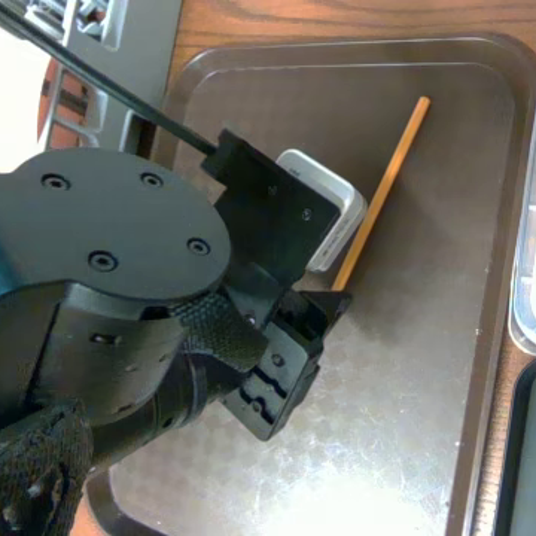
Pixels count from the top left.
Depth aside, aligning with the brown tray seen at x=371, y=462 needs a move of 1 inch right and 7 inches down.
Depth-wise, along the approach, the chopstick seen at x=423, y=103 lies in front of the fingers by 11 inches.
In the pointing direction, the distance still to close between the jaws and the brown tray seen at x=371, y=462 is 6 inches.
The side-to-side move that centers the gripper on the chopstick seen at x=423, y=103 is 3 inches right.
